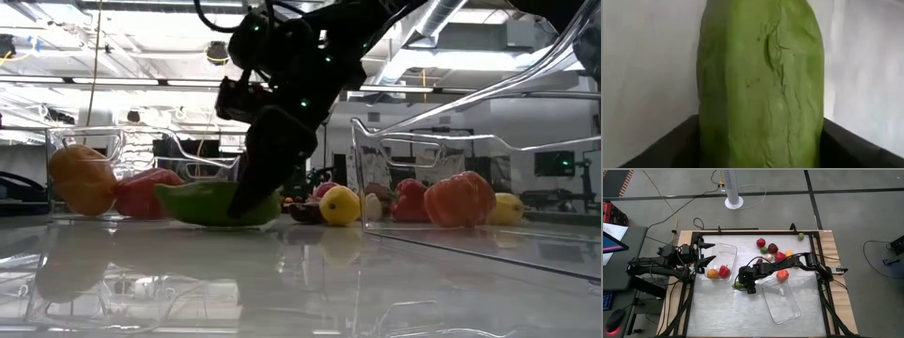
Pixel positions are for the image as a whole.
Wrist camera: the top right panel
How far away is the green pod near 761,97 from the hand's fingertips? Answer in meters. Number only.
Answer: 0.033
